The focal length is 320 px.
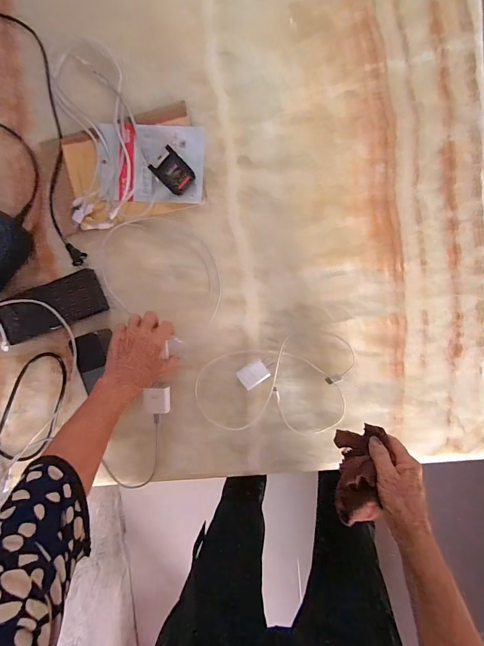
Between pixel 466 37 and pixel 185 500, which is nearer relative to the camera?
pixel 466 37

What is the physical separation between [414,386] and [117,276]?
525 millimetres

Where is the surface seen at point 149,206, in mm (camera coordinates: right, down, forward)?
(-150, -188, 520)

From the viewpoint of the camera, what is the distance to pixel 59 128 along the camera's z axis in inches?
20.55

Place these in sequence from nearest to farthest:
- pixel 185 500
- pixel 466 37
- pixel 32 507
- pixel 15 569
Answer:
pixel 15 569, pixel 32 507, pixel 466 37, pixel 185 500

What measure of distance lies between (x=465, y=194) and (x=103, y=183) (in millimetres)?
567

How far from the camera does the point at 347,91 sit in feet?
1.612

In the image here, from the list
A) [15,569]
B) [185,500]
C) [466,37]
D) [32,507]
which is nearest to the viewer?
[15,569]

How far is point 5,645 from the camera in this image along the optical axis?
0.188 metres

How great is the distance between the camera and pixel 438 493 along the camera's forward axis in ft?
4.509

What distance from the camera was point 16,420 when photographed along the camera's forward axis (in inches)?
22.95

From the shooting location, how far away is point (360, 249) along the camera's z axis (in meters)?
0.516

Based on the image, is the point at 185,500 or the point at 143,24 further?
the point at 185,500

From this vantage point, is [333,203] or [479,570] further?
[479,570]

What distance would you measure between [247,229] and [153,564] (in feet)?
4.011

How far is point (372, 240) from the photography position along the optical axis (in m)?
0.514

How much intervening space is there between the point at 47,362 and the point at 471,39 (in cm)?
84.1

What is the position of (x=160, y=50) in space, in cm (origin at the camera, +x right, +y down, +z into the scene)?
(-12.9, -42.9, 50.6)

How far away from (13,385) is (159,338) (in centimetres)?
31.2

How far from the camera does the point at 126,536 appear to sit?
3.713ft

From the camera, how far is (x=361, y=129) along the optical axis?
0.498 meters

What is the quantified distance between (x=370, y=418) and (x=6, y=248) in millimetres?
657

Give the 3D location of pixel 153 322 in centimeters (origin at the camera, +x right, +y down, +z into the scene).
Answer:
(-13.3, -0.1, 48.2)
